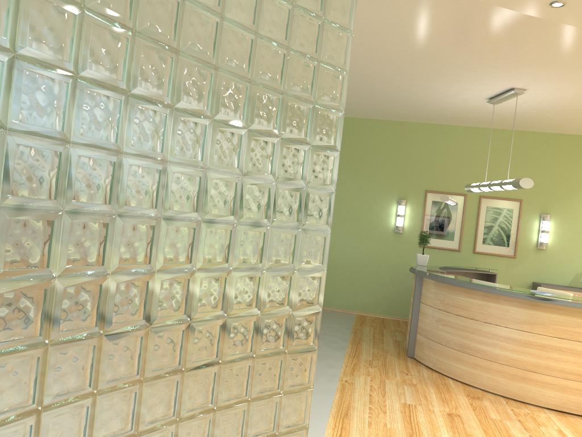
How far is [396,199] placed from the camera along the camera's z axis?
8918 mm

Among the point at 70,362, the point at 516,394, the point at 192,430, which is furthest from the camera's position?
the point at 516,394

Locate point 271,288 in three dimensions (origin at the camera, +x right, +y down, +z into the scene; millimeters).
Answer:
(-87, 323, 2316)

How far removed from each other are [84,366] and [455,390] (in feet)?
15.2

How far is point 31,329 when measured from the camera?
1.44 meters

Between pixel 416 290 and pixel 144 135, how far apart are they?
5.31 metres

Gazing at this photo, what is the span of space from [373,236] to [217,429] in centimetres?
708

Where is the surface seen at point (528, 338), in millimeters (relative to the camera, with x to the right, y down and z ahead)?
(2433, 1230, 5156)

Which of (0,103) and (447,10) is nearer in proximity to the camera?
(0,103)

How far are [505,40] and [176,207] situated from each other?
409 centimetres

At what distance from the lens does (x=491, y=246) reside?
8.63 m

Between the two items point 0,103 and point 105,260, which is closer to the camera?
point 0,103

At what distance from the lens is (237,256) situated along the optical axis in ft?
7.04

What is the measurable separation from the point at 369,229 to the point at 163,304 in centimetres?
737

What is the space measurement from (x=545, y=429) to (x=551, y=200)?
196 inches

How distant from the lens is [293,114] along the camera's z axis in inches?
91.2

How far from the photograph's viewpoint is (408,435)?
4.05 m

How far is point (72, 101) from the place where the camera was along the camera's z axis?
4.85ft

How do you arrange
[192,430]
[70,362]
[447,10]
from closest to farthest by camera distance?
[70,362] → [192,430] → [447,10]

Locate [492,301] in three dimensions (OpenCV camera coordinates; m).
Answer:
(2.16, 0.89, 5.41)

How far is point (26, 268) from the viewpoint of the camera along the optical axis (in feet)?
4.62

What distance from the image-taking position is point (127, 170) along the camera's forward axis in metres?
1.68

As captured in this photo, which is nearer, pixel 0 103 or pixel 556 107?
pixel 0 103
